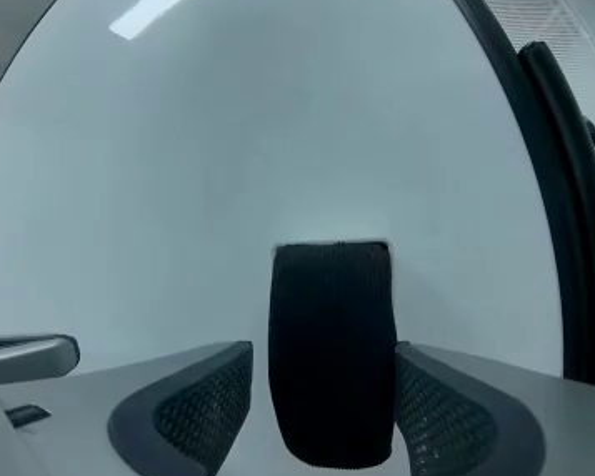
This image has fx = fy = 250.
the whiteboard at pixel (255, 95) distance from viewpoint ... 14.3 cm
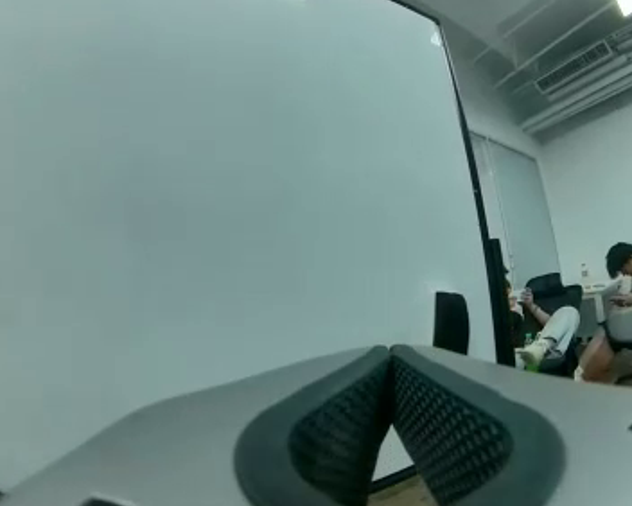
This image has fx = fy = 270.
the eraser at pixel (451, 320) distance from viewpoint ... 31.9 cm
